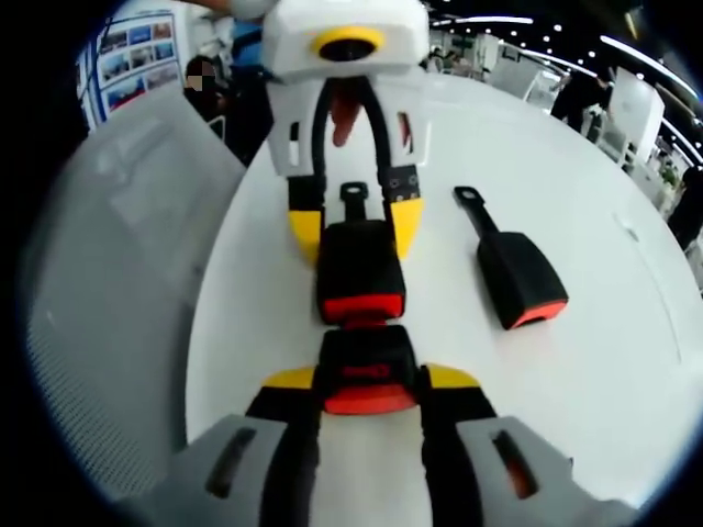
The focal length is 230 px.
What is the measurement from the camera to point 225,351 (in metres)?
0.13

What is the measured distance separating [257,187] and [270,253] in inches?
4.71

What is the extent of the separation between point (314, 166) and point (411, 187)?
0.06 m

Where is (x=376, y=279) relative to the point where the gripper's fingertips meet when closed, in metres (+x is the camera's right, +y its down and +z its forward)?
(0.003, -0.055, 0.003)

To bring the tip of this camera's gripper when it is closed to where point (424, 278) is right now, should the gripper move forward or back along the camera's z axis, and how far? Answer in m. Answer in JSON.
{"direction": "forward", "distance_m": 0.037}

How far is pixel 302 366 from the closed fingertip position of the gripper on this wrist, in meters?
0.04

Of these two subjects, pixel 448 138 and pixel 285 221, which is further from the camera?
pixel 448 138

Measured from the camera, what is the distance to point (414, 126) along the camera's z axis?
11.7 centimetres

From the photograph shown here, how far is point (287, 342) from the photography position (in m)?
0.14

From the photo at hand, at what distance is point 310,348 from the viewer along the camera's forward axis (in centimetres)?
13.6

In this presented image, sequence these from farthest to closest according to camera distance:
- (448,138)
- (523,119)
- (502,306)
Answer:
(523,119) > (448,138) > (502,306)

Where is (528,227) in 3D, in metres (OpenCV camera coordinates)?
(0.169, -0.040, 0.190)

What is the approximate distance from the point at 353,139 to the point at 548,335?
13.44 inches

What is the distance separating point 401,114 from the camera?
0.373 ft

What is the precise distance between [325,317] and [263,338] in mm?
50

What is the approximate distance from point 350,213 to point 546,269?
16.4 cm

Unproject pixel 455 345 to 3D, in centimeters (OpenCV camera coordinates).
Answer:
(5.8, 4.9, 13.1)

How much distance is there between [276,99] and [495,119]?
0.58 m

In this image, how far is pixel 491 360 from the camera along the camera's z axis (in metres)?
0.12

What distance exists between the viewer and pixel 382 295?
0.12 m

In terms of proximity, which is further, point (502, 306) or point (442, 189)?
point (442, 189)

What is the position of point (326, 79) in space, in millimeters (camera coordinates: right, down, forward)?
(-20, -105, 98)

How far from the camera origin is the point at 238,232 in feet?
0.67

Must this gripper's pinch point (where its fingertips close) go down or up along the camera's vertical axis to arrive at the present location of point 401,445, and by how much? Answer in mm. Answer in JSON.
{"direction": "down", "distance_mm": 36}

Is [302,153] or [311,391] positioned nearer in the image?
[311,391]

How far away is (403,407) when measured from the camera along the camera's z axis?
99 mm

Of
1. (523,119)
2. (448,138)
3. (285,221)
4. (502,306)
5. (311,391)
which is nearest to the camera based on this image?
(311,391)
